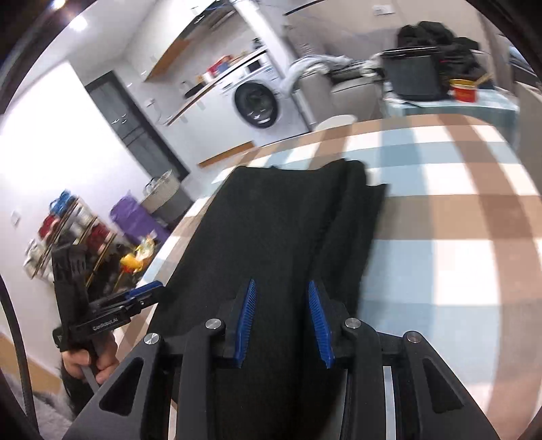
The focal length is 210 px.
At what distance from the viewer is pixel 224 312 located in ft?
0.290

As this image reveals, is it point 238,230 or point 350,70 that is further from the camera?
point 350,70

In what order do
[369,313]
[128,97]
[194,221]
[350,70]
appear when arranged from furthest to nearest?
[128,97] > [350,70] > [194,221] > [369,313]

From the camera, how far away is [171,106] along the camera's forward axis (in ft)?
8.185

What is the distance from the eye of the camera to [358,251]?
0.620 ft

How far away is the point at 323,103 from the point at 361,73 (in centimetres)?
39.4

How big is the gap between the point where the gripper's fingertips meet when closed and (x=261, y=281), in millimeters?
88

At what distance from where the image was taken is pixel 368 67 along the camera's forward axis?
978 mm

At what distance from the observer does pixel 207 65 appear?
2082 millimetres

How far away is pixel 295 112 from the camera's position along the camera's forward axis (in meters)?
1.661

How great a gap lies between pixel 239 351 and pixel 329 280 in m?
0.123

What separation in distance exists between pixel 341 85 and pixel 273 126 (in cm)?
82.8

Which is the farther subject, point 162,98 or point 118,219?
point 162,98

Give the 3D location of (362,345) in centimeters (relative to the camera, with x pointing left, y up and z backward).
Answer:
(-3.1, -4.1, -6.4)

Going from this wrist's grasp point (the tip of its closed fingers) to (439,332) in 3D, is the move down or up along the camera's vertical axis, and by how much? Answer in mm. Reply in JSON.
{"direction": "down", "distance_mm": 42}

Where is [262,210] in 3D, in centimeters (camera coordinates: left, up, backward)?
(2.3, 3.3, -29.5)

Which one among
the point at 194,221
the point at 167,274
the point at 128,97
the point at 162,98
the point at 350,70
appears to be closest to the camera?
the point at 167,274

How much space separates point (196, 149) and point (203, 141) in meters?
0.230

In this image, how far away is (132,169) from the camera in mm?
1597

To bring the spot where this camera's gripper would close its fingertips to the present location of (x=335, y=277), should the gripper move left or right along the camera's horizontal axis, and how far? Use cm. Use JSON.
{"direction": "right", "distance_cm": 4.9}

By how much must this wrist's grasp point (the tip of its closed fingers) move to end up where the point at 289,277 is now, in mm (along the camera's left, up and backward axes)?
(-10, -7, -72)

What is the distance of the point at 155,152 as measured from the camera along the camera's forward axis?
8.066 feet

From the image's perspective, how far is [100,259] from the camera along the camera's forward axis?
1152mm

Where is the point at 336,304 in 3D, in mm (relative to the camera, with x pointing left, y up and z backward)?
(-28, -34, -94)

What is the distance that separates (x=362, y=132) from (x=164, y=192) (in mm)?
1472

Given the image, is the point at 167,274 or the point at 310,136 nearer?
the point at 167,274

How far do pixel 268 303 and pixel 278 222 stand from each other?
0.111 m
